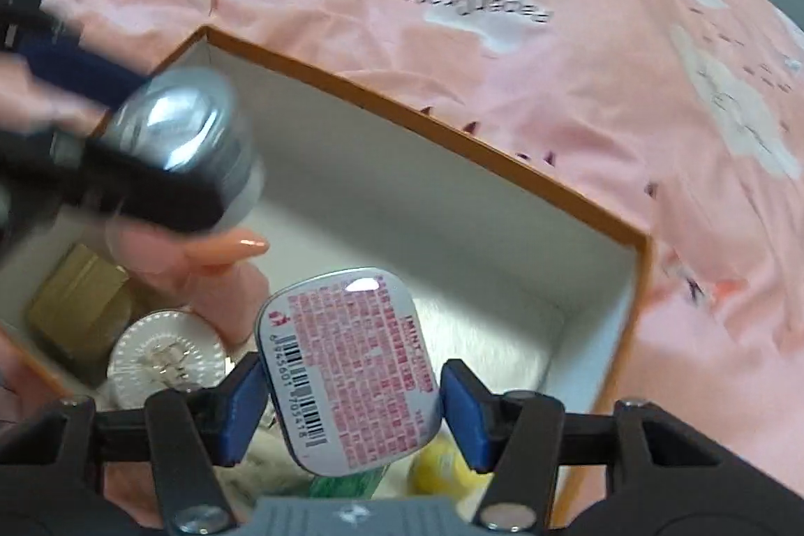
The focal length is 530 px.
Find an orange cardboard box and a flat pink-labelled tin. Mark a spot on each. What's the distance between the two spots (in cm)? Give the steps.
Orange cardboard box: pixel (641, 263), depth ≈ 24.8 cm
Flat pink-labelled tin: pixel (352, 368), depth ≈ 13.2 cm
Difference in the image plane ≈ 15.3 cm
Depth difference = 24.8 - 13.2 = 11.6 cm
Total distance = √(difference in the image plane² + depth difference²) = √(15.3² + 11.6²) = 19.2 cm
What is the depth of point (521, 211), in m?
0.295
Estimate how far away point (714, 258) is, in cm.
37.7
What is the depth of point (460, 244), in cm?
35.4
